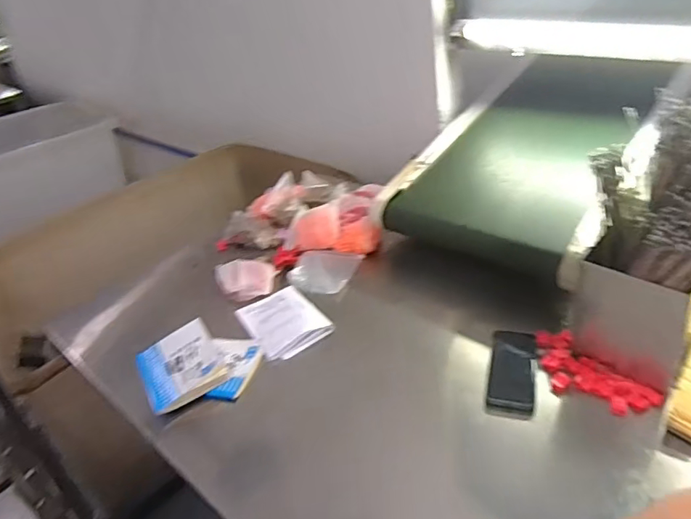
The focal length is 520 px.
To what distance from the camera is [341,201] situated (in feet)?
4.26

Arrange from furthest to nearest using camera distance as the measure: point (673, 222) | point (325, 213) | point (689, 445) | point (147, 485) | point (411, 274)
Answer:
1. point (147, 485)
2. point (325, 213)
3. point (411, 274)
4. point (689, 445)
5. point (673, 222)

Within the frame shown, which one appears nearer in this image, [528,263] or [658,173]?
[658,173]

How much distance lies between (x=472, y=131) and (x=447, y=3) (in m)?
0.34

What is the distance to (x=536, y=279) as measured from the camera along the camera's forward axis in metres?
1.10

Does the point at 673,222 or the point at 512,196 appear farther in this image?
the point at 512,196

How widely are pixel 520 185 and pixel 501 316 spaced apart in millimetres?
294

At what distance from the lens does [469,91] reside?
4.610ft

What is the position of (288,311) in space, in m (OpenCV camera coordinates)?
(-0.113, 0.103, 1.078)

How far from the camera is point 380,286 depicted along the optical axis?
114.4cm

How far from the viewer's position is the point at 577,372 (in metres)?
0.83

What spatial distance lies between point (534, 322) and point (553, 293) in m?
0.08

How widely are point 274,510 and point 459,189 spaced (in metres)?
1.40

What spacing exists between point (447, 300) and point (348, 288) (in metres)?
0.24

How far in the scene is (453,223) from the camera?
119.0 cm

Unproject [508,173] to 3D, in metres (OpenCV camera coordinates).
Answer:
(0.366, -0.195, 1.121)

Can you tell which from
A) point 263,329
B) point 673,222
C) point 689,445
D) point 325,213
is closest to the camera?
point 673,222

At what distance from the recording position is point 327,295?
1111mm

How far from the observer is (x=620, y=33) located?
115.0 cm

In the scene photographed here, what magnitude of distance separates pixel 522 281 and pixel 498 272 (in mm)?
56

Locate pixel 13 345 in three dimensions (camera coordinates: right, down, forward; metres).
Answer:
(-1.051, 0.266, 1.724)

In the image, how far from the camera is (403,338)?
3.989 feet
